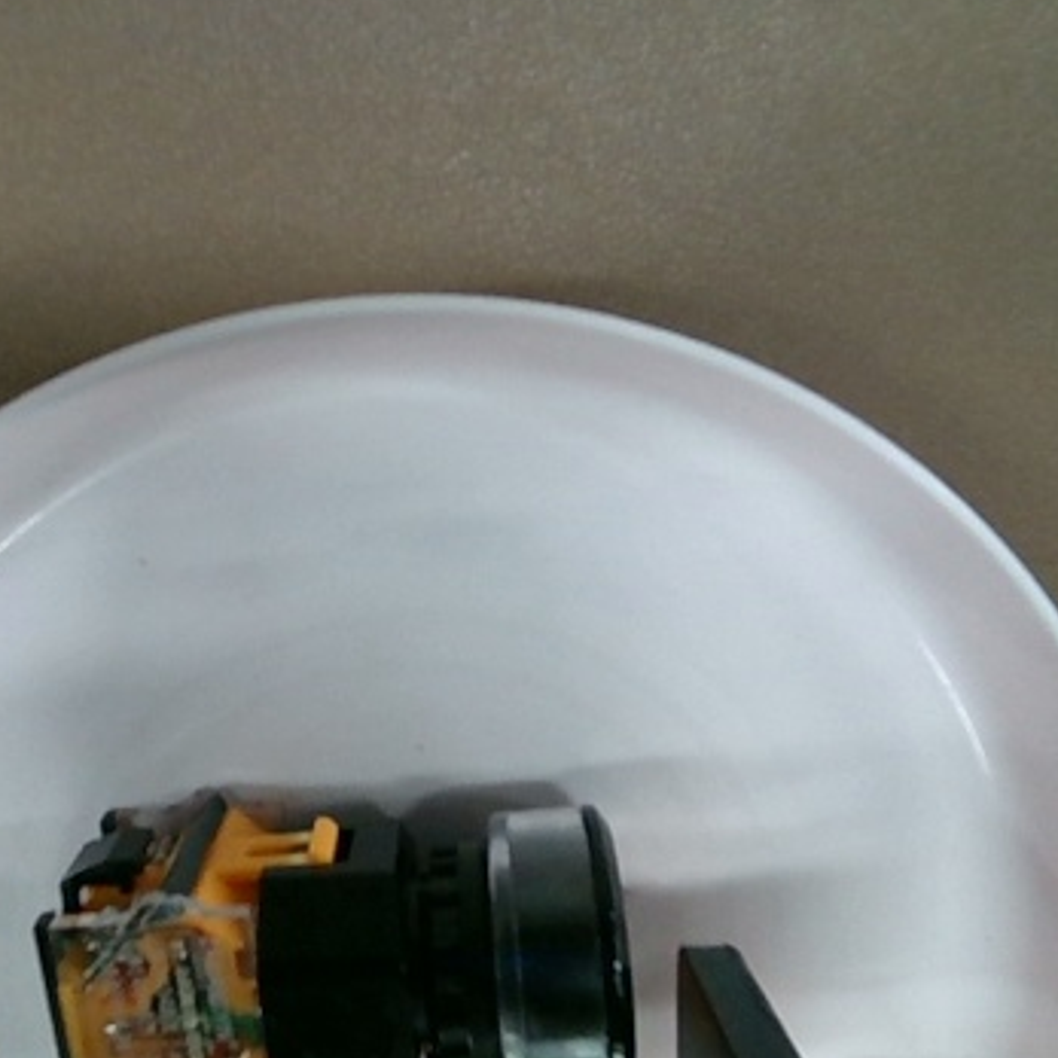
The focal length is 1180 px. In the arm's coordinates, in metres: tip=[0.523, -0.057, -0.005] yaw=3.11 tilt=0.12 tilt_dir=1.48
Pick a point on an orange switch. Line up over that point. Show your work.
Orange switch: at (294, 980)
Going straight down, the gripper lands at: (328, 970)
Gap right in the picture ≈ -0.002 m
Gap up in the picture ≈ 0.017 m
Picture right, in the arm's axes = (cos(yaw), sin(yaw)) = (cos(3.11), sin(3.11)) = (-1.000, 0.032)
Picture up, in the arm's axes = (-sin(yaw), cos(yaw)) = (-0.032, -1.000)
Move = gap right × picture right + gap up × picture up = -0.002 × (-1.000, 0.032) + 0.017 × (-0.032, -1.000) = (0.001, -0.017) m
Goal = tip + move = (0.523, -0.057) + (0.001, -0.017) = (0.524, -0.074) m
Distance to move = √(0.001² + (-0.017)²) = 0.017 m
Lined up before the move (within 0.02 m)? 0.017 < 0.02, so yes
